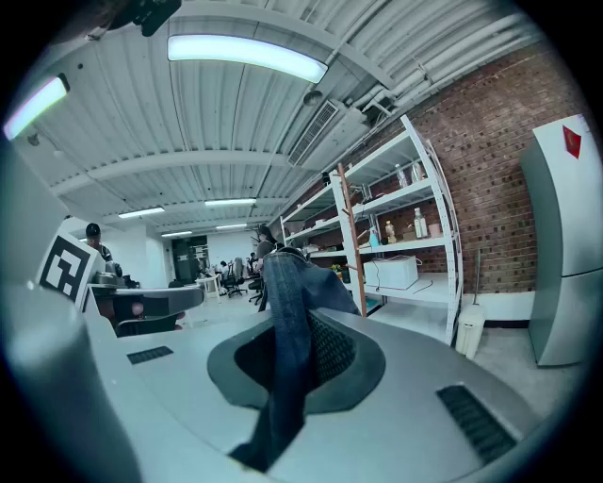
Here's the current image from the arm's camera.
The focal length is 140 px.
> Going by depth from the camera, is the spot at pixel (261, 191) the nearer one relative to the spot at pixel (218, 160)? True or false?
False.
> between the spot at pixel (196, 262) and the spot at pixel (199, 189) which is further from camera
Between the spot at pixel (199, 189) and the spot at pixel (196, 262), the one that lies farther from the camera is the spot at pixel (196, 262).
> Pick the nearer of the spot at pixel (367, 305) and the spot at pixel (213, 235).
Weighing the spot at pixel (367, 305) against the spot at pixel (213, 235) for camera distance, the nearer is the spot at pixel (367, 305).
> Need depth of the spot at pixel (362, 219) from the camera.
The spot at pixel (362, 219) sits 1.97 meters from the camera.
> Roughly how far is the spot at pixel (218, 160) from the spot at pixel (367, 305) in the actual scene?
The 3D distance between the spot at pixel (218, 160) and the spot at pixel (367, 305) comes to 3.03 meters.
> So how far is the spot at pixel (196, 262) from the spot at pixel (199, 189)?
The vector from the spot at pixel (196, 262) to the spot at pixel (199, 189) has a length of 3.45 meters.
